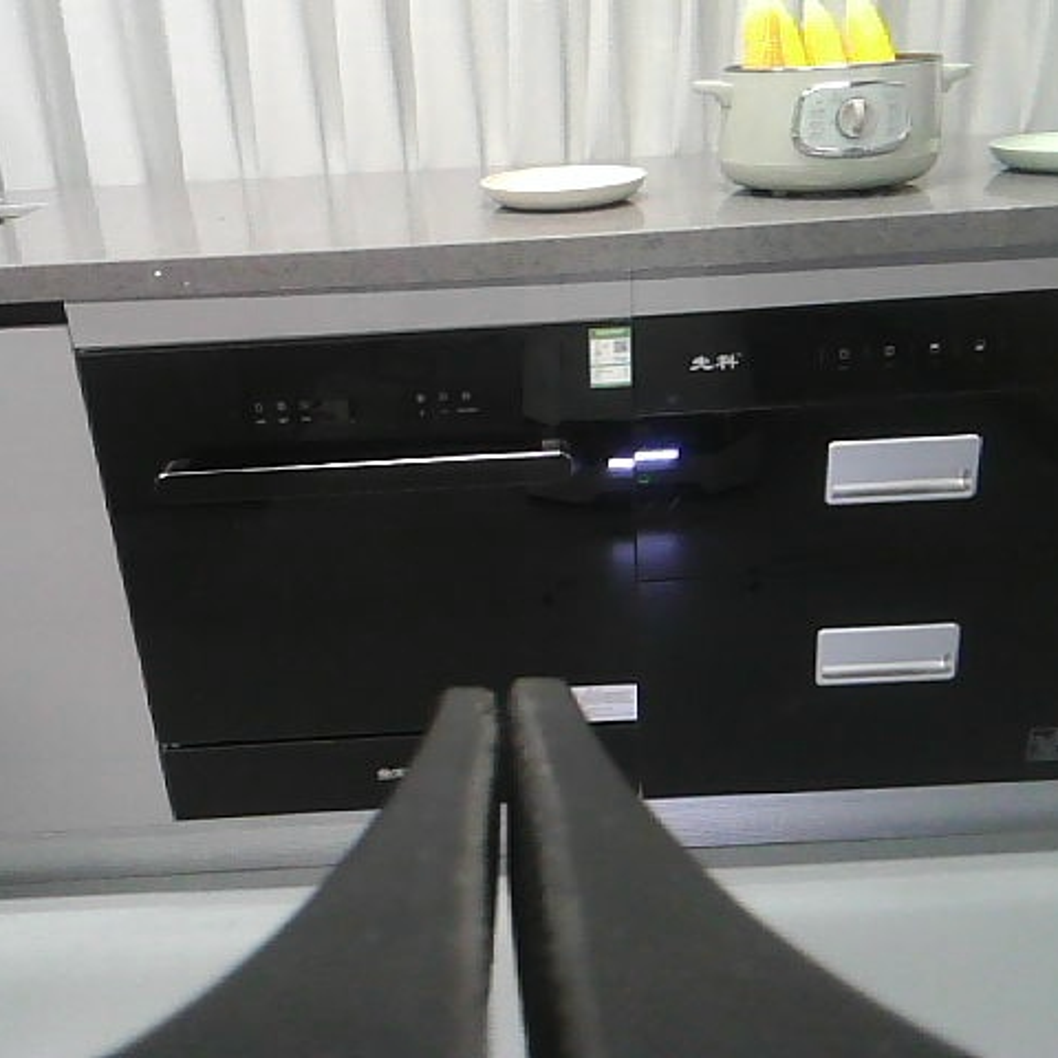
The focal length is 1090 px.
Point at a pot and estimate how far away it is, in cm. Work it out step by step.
Location: (856, 126)
Endpoints: (720, 133), (940, 117)
Size in pixels = √((940 - 720)² + (133 - 117)²) = 221 px
Real size ≈ 23.0 cm
Depth = focal length × real size / size in pixels = 1090 × 23.0 / 221 = 113.4 cm
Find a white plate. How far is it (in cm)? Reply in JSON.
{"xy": [1037, 153], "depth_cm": 123.3}
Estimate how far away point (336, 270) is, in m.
1.109
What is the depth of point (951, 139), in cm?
160.6
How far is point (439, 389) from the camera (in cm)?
116.7
